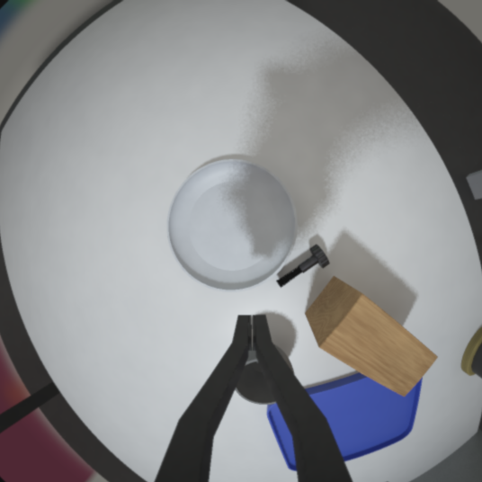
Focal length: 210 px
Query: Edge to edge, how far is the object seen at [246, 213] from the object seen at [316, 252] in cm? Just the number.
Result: 0.6
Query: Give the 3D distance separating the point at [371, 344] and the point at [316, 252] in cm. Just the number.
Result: 9.8
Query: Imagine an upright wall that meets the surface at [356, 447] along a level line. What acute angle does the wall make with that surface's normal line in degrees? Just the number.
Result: 1
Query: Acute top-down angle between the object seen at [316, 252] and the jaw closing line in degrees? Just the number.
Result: 34
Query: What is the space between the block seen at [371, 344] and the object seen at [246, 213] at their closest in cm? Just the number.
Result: 5.2
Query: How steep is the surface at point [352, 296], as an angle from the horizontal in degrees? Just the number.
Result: 90
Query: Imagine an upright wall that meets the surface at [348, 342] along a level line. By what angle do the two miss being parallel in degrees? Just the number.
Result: 90
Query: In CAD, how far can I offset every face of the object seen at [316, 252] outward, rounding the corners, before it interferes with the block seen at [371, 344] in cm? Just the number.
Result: 1.6
